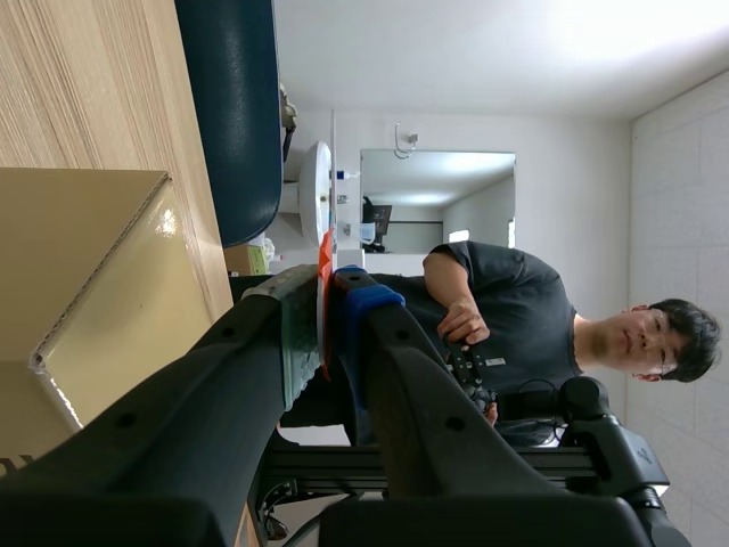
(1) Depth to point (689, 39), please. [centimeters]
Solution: 176.9
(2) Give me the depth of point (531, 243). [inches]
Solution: 107.2
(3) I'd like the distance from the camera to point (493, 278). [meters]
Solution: 1.128
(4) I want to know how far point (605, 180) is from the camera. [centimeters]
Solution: 268.8
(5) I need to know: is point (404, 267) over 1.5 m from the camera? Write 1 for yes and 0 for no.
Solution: 1
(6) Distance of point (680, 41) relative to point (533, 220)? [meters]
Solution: 1.151
